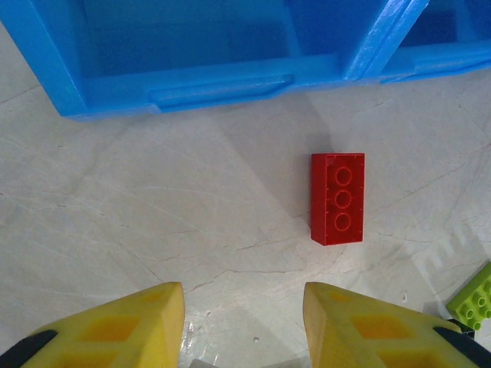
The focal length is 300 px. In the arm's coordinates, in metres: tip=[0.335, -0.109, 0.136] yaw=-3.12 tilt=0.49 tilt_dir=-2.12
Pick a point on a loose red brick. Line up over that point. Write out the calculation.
Loose red brick: pixel (337, 198)
Where the gripper would land: (194, 229)
Offset right in the picture ≈ 0.096 m
Offset up in the picture ≈ 0.020 m
Picture right, in the arm's axes = (cos(yaw), sin(yaw)) = (cos(-3.12), sin(-3.12)) = (-1.000, -0.022)
Picture up, in the arm's axes = (-sin(yaw), cos(yaw)) = (0.022, -1.000)
Move = offset right × picture right + offset up × picture up = 0.096 × (-1.000, -0.022) + 0.020 × (0.022, -1.000) = (-0.096, -0.022) m
Target = tip + move = (0.335, -0.109) + (-0.096, -0.022) = (0.239, -0.131) m
Distance to move = √((-0.096)² + (-0.022)²) = 0.098 m
Lined up to begin with (within 0.02 m)? 0.098 ≥ 0.02, so no
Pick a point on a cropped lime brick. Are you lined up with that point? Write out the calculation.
Cropped lime brick: pixel (476, 295)
Where the gripper would land: (194, 229)
Offset right in the picture ≈ 0.251 m
Offset up in the picture ≈ -0.075 m
Picture right, in the arm's axes = (cos(yaw), sin(yaw)) = (cos(-3.12), sin(-3.12)) = (-1.000, -0.022)
Picture up, in the arm's axes = (-sin(yaw), cos(yaw)) = (0.022, -1.000)
Move = offset right × picture right + offset up × picture up = 0.251 × (-1.000, -0.022) + (-0.075) × (0.022, -1.000) = (-0.253, 0.069) m
Target = tip + move = (0.335, -0.109) + (-0.253, 0.069) = (0.082, -0.040) m
Distance to move = √((-0.253)² + 0.069²) = 0.262 m
Lined up (within 0.02 m)? 0.262 ≥ 0.02, so no
